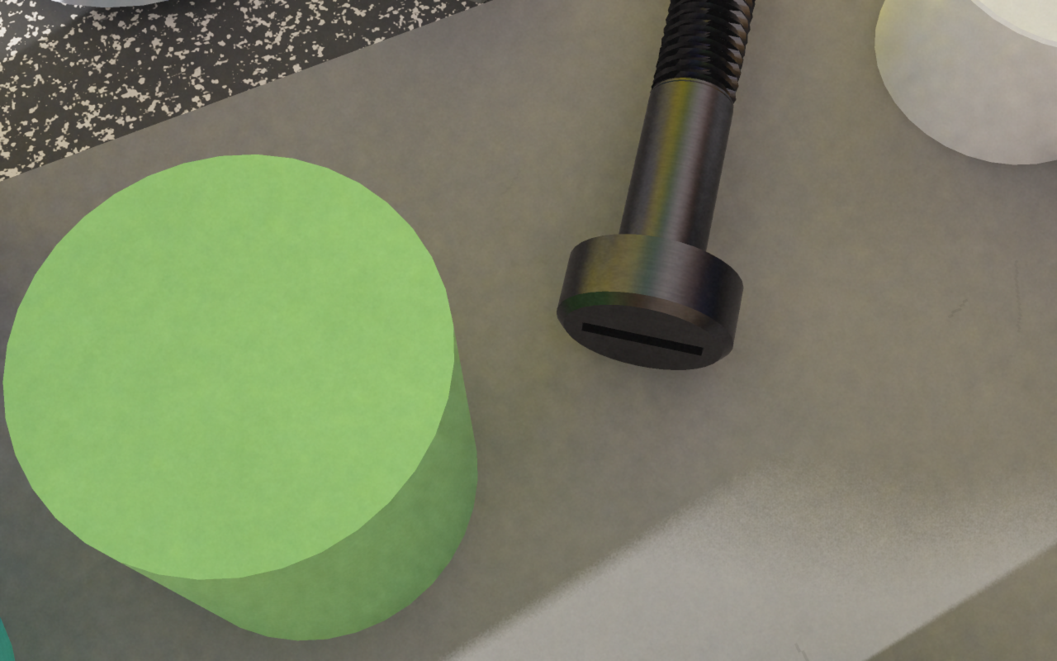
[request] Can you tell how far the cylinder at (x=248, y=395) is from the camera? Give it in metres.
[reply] About 0.152 meters.
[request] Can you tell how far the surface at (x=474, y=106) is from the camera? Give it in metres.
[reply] About 0.238 meters.
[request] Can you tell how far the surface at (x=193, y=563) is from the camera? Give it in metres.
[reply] About 0.144 meters.
